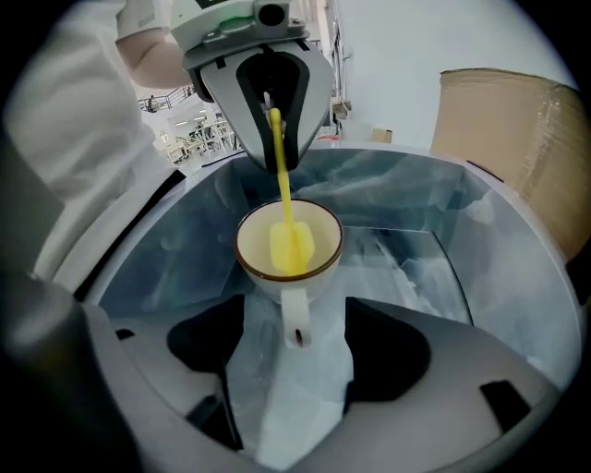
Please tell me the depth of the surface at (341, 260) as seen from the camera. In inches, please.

7.4 inches

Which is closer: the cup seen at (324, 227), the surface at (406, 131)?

the cup seen at (324, 227)

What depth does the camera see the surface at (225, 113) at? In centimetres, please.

6.6 centimetres

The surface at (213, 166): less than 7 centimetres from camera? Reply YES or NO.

NO

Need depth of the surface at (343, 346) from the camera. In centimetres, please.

11.3 centimetres

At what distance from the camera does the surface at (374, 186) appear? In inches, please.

6.7 inches

